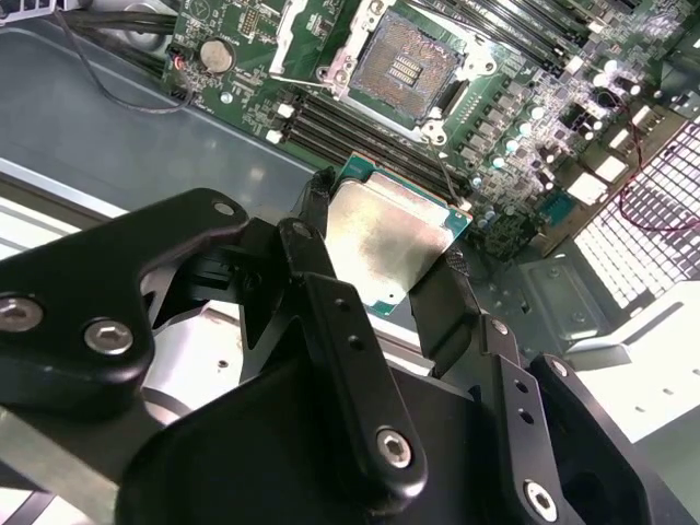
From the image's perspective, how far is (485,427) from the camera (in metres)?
0.085

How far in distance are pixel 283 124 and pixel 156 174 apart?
0.332 feet

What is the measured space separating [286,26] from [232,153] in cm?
9.3

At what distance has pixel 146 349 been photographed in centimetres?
6.5

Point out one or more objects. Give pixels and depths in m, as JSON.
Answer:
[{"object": "cpu", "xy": [388, 246], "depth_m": 0.147}]

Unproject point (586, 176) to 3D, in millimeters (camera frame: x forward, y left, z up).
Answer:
(295, -163, 57)

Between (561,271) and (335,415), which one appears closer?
(335,415)

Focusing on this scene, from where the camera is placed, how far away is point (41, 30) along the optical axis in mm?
273

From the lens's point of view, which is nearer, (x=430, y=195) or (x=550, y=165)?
(x=430, y=195)

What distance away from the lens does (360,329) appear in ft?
0.273

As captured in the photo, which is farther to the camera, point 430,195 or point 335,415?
point 430,195

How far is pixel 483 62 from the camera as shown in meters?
0.279

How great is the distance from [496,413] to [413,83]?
252 millimetres

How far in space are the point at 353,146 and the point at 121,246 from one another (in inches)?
9.95

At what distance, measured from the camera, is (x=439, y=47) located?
0.274 m

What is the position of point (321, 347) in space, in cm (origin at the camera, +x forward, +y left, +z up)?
(7.7, 0.5, -1.6)

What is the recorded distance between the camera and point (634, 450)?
92 mm

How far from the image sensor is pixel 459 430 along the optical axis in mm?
83
